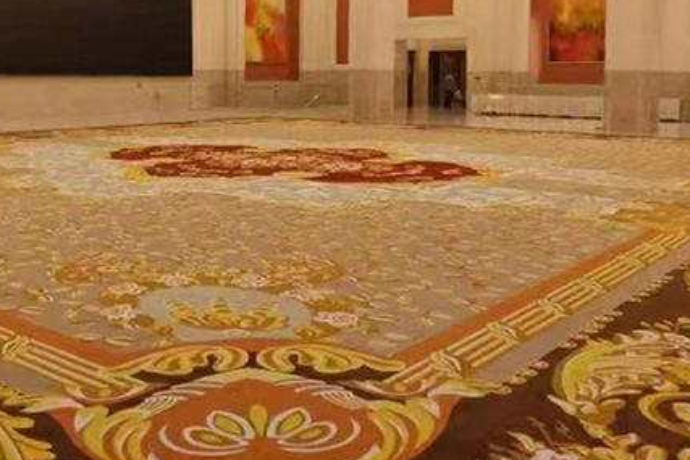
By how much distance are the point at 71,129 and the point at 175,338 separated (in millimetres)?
10863

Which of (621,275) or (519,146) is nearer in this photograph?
(621,275)

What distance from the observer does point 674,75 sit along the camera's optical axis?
1845cm

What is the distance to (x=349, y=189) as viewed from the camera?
21.5 feet

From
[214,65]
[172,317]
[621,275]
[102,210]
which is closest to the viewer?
[172,317]

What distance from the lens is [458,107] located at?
72.5 feet

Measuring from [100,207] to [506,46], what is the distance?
16679mm

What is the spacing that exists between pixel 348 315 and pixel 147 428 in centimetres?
115

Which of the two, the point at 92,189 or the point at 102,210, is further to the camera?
the point at 92,189

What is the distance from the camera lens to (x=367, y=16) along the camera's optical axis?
17160 mm

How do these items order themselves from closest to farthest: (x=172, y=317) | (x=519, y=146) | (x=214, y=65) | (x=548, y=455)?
(x=548, y=455) → (x=172, y=317) → (x=519, y=146) → (x=214, y=65)

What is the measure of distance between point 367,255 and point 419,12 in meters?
19.0

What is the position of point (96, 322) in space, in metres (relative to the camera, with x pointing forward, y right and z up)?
(2.97, -0.84, -0.31)

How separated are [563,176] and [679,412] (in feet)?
17.9

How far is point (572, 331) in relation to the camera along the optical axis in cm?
300

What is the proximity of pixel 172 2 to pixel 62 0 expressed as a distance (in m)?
2.94

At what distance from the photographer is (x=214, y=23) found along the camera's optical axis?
2030 centimetres

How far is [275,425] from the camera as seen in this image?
2162 millimetres

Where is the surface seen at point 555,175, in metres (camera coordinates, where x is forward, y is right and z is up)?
(7.72, 1.75, 0.47)

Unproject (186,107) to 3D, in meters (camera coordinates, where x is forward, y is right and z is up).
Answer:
(19.50, -3.51, 2.72)

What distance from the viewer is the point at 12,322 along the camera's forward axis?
9.66 ft

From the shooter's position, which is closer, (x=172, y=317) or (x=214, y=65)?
(x=172, y=317)

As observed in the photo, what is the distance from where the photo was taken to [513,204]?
5.90 metres
